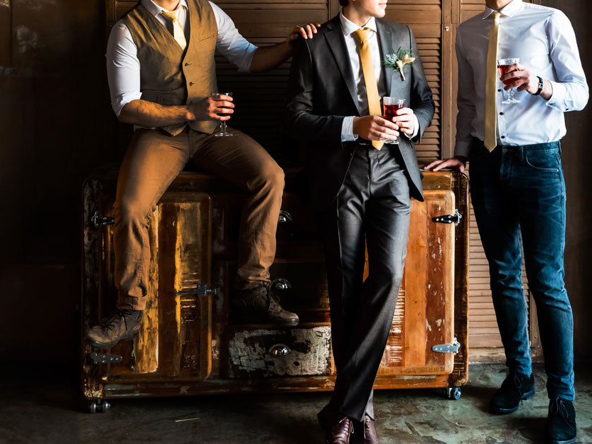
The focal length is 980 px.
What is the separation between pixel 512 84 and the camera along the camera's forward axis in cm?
350

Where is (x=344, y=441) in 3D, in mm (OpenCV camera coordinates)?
(171, 790, 3553)

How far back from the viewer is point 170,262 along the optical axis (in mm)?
3840

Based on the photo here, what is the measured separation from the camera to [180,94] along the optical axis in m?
3.83

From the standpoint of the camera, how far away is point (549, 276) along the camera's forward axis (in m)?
3.74

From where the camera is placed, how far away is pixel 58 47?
4.34 metres

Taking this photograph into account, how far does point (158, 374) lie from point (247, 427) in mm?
423

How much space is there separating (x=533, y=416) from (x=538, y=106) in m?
1.23

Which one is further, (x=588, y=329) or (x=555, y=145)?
(x=588, y=329)

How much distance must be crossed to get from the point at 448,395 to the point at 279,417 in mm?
752

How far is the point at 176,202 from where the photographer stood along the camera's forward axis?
3.82 meters

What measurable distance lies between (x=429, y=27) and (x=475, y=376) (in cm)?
158

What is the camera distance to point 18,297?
4.46 m

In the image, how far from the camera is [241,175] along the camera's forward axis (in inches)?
149

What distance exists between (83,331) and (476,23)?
1.96m

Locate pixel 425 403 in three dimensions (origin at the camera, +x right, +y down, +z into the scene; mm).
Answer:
(530, 750, 4125)

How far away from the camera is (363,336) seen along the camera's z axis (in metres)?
3.60

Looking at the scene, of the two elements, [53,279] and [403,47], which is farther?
[53,279]

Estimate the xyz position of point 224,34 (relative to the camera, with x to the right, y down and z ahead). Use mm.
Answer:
(-299, -781, 4061)

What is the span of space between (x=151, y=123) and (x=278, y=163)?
27.7 inches
